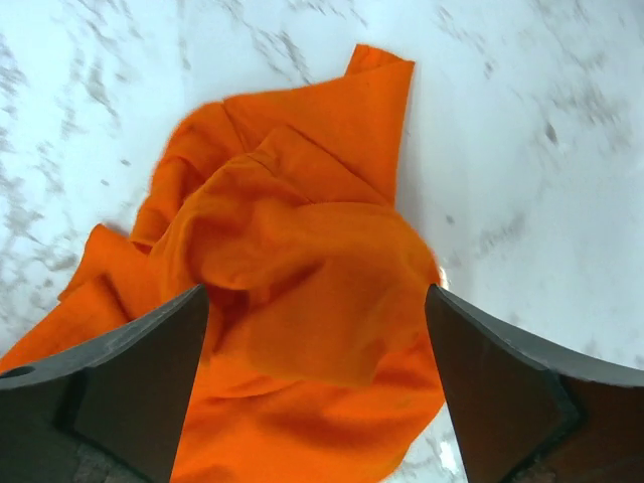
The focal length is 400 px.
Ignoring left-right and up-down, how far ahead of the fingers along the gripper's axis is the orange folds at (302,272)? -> 55 mm
